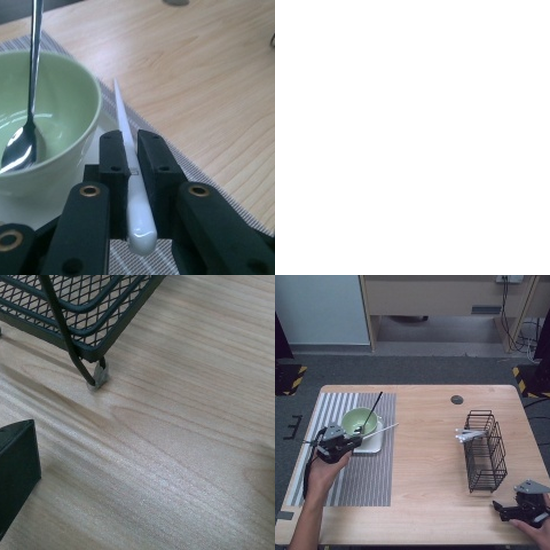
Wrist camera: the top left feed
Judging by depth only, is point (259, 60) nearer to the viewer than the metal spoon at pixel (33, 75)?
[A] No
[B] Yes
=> [A]
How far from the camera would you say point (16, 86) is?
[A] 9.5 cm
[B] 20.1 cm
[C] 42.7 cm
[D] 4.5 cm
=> [B]
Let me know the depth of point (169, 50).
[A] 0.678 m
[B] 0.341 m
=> [B]
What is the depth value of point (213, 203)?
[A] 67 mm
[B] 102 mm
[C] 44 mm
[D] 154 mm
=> [A]
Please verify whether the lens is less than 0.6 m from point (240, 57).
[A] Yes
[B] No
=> [A]
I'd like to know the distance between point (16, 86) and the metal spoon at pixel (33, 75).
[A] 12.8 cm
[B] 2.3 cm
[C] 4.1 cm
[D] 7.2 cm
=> [B]
